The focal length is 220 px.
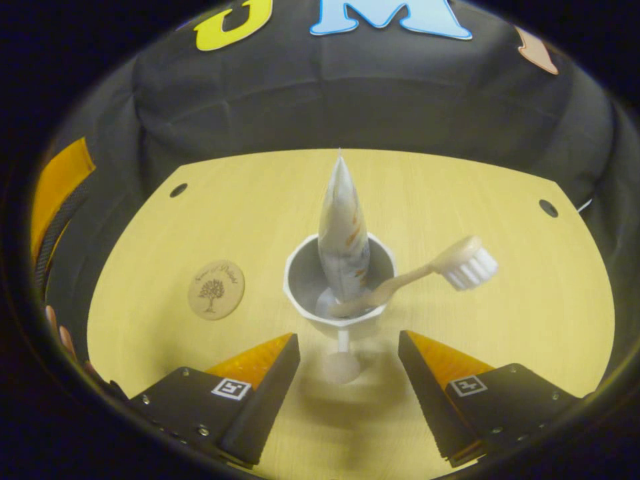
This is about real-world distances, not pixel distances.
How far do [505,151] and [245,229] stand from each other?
0.575 meters

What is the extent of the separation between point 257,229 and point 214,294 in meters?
0.118

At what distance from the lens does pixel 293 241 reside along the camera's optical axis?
27.0 centimetres

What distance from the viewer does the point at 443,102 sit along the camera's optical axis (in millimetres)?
297

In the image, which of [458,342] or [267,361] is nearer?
[267,361]

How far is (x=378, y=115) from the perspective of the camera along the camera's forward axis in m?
0.375

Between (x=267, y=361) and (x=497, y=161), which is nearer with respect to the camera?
(x=267, y=361)

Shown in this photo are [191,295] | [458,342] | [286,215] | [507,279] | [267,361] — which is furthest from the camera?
[286,215]

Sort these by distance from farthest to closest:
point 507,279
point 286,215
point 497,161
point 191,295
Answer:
1. point 497,161
2. point 286,215
3. point 191,295
4. point 507,279

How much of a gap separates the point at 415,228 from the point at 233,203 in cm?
29.1

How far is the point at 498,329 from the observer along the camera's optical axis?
150mm

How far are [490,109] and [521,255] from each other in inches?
14.14

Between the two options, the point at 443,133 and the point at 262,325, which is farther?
the point at 443,133

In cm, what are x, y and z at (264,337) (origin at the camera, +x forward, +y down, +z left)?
(19.7, 11.3, 6.1)

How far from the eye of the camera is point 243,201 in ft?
1.124

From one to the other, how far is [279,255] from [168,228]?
265 millimetres

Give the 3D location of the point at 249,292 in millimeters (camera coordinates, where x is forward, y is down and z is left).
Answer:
(233, 67, 83)

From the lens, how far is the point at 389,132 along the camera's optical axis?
0.400m

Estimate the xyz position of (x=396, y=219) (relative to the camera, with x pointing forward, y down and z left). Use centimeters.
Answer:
(26.7, -3.1, -9.9)

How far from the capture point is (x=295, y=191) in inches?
13.20

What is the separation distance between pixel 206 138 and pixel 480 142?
0.757 m

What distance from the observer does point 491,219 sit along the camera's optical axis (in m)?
0.239

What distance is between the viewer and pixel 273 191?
13.55 inches
